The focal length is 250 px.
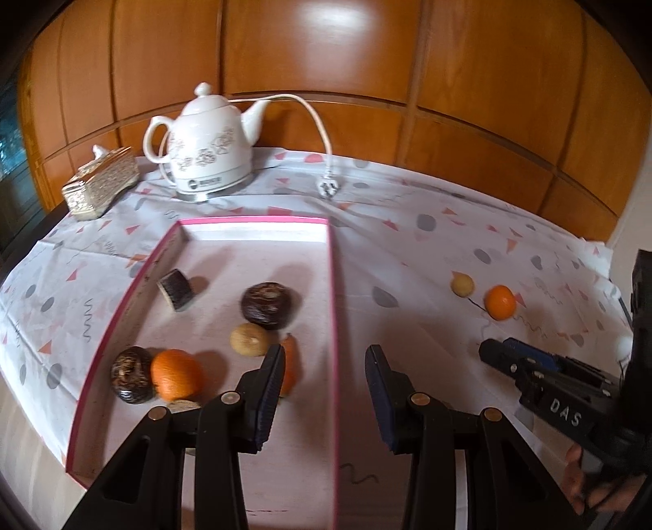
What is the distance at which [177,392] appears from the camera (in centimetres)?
12.5

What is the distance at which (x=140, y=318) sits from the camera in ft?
0.627

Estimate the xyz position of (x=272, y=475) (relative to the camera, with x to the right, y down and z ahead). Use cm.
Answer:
(-3.2, 11.9, 12.0)

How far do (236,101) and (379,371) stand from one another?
541 mm

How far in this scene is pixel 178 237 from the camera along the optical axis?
0.859ft

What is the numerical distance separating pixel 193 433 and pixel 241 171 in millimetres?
398

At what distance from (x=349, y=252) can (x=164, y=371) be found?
0.214 metres

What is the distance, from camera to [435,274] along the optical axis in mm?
270

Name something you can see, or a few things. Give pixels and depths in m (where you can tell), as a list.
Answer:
- loose plug (327, 188): 0.370 m
- white ceramic electric kettle (208, 143): 0.299 m
- white cloth (408, 228): 0.324 m
- ornate golden box (100, 184)

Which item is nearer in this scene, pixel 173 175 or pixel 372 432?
pixel 372 432

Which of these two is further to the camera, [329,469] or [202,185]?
[202,185]

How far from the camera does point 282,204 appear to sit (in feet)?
1.046

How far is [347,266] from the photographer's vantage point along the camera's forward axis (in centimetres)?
25.8

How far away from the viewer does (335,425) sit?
0.141m

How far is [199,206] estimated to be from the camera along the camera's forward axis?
0.341 m

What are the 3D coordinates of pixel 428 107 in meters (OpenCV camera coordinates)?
(0.194, -0.326, 0.348)

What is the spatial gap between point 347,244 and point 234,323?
0.151m
